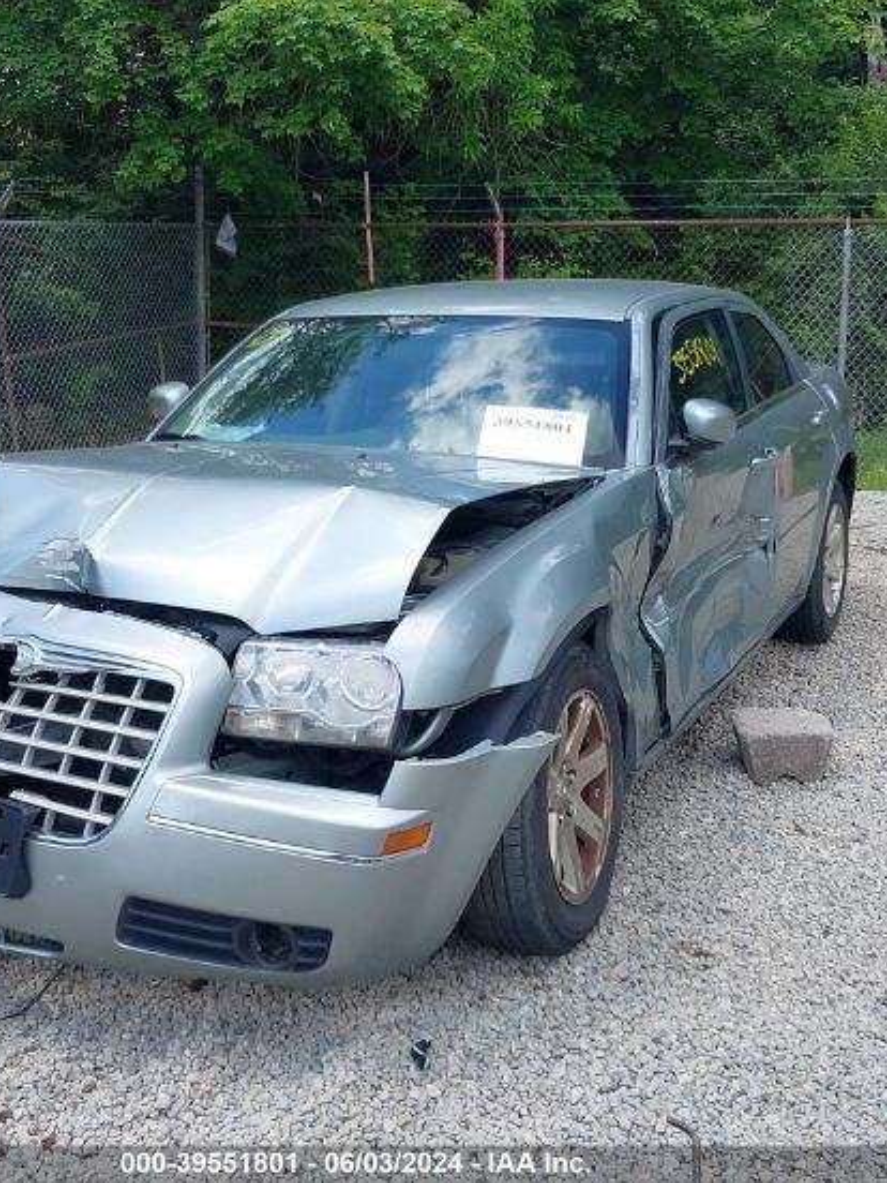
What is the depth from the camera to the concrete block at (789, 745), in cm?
465.6
